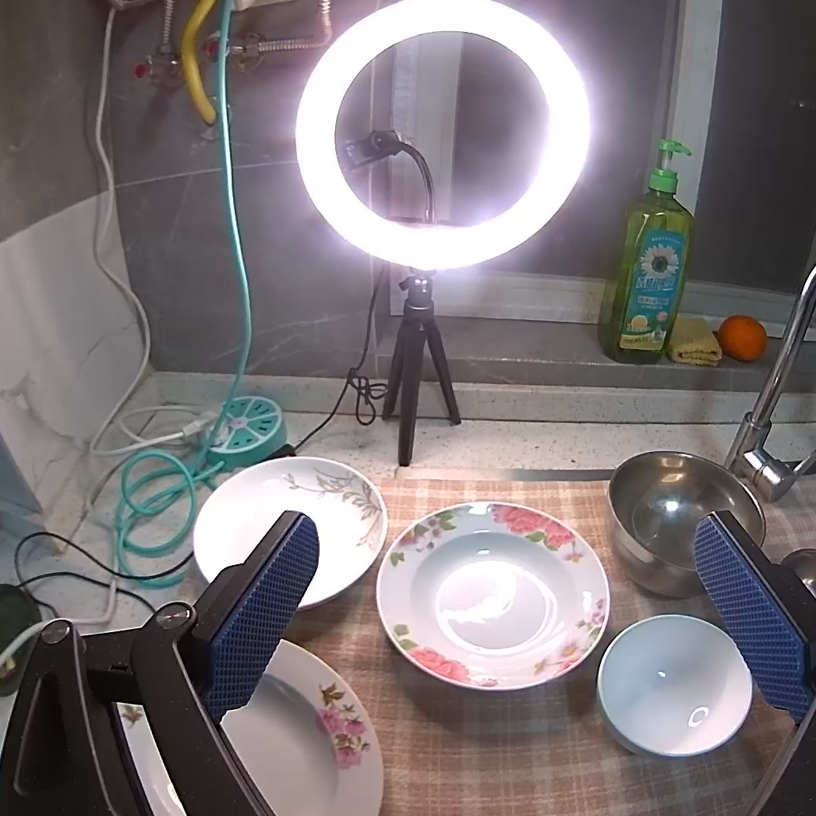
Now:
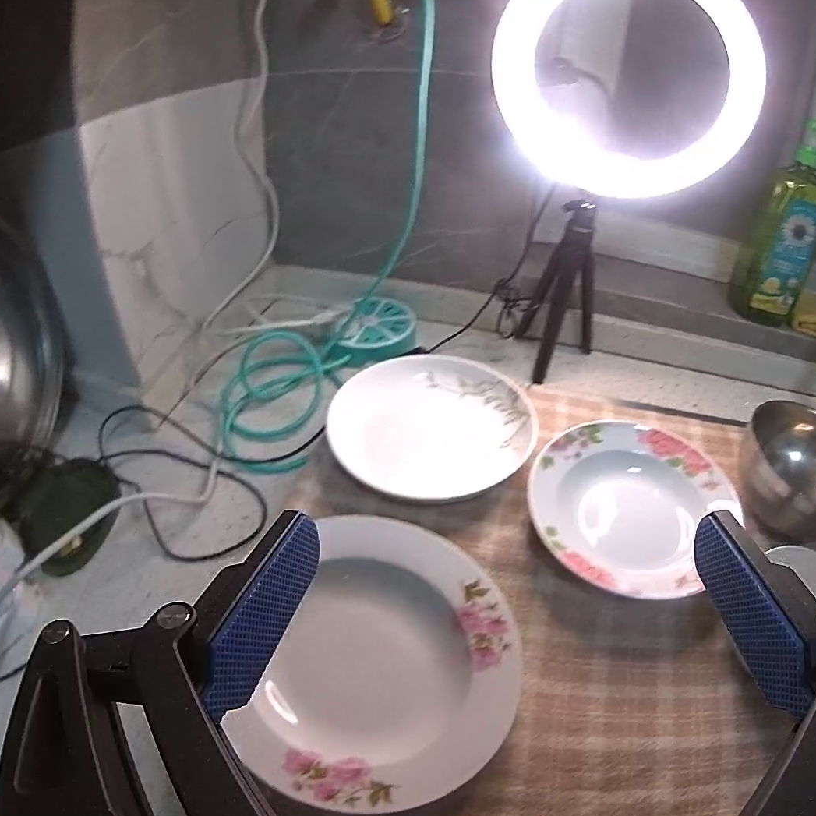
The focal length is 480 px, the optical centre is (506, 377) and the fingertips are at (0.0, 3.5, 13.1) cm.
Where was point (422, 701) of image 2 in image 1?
[300, 795]
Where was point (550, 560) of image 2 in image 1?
[404, 658]
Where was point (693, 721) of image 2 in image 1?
[575, 798]
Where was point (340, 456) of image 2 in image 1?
[204, 573]
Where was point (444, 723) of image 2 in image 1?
out of view
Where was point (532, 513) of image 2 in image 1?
[380, 614]
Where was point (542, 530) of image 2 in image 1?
[391, 630]
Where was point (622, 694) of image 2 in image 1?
[495, 779]
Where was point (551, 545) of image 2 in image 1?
[401, 645]
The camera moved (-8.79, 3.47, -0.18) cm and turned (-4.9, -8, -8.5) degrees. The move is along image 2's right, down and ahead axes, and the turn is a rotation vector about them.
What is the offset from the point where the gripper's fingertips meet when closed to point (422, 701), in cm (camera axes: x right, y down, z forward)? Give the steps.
In image 1: (300, 795)
Lens distortion: too large to triangulate
Estimated depth ≈ 24.2 cm
Right of the camera ≈ -5.2 cm
Down from the camera ≈ 19.9 cm
From the fingertips = (right, down, depth) − fingertips = (-5.2, 19.9, 24.2) − (0.0, 3.5, 13.1) = (-5.2, 16.4, 11.1) cm
Between the fingers? no
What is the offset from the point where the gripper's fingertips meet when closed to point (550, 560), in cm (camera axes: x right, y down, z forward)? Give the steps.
In image 1: (404, 658)
Lens distortion: too large to triangulate
Estimated depth ≈ 34.1 cm
Right of the camera ≈ 3.2 cm
Down from the camera ≈ 13.8 cm
From the fingertips = (right, down, depth) − fingertips = (3.2, 13.8, 34.1) − (0.0, 3.5, 13.1) = (3.2, 10.3, 21.0) cm
Between the fingers? no
